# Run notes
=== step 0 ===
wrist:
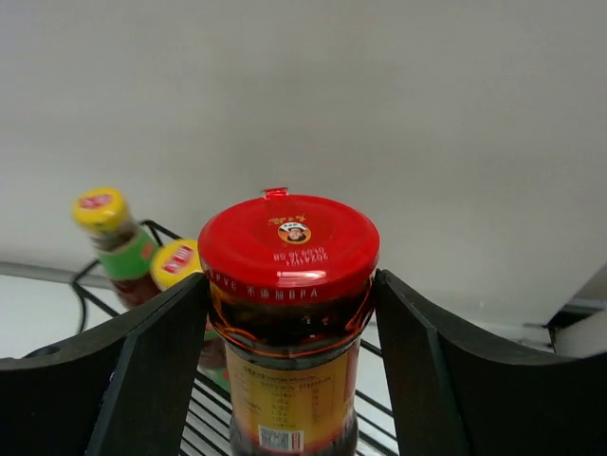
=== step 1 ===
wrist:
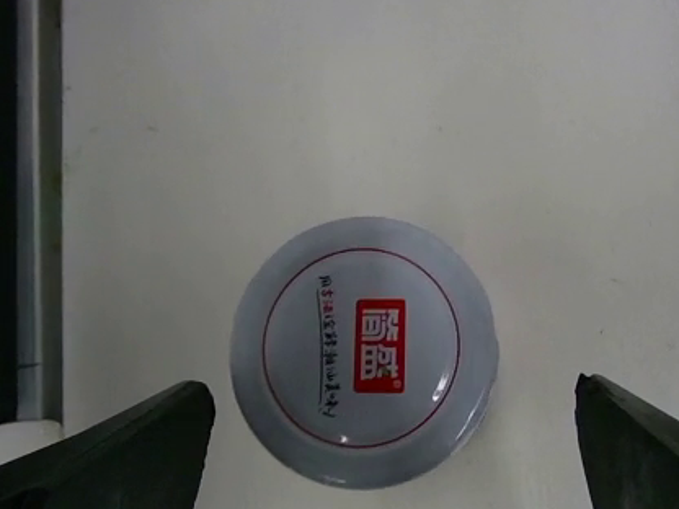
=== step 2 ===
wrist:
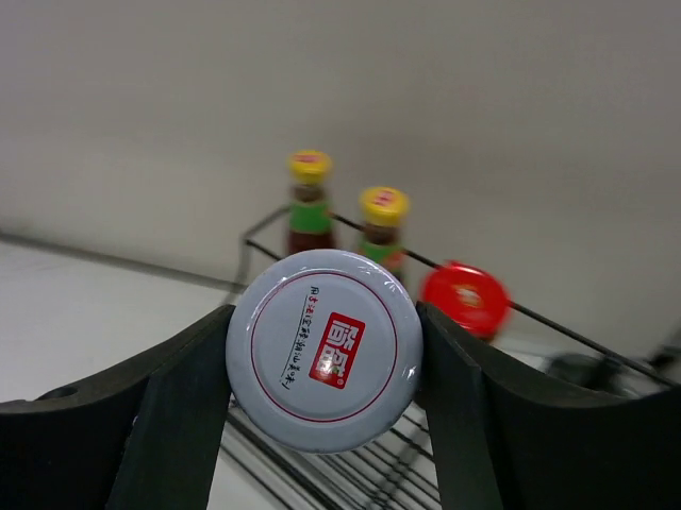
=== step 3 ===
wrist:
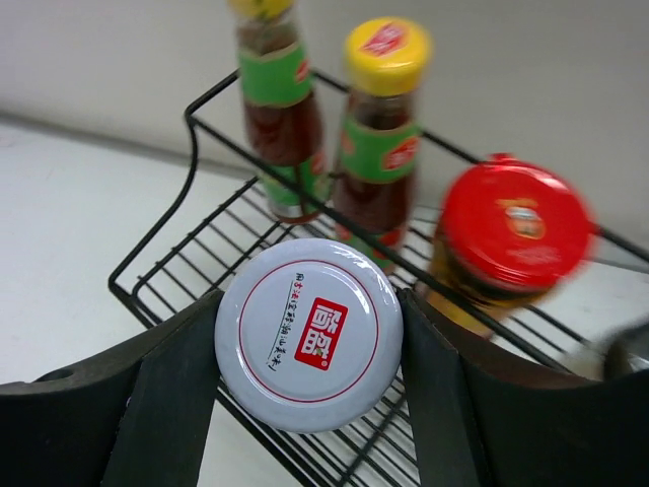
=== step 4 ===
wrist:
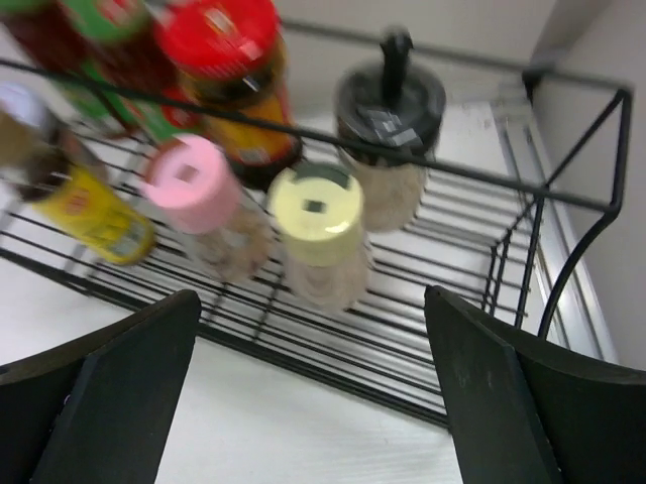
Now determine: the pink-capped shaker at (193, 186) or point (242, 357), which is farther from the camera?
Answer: point (242, 357)
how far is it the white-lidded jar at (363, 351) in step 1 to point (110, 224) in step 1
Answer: 16.9cm
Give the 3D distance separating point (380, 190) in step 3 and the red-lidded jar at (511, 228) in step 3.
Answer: 6.4cm
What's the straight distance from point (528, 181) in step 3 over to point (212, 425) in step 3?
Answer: 36.6cm
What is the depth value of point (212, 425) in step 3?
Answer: 40.0cm
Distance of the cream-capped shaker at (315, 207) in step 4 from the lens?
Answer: 19.6cm
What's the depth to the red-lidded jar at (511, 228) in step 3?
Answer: 17.2cm
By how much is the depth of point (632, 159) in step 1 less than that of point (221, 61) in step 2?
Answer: 21.6cm
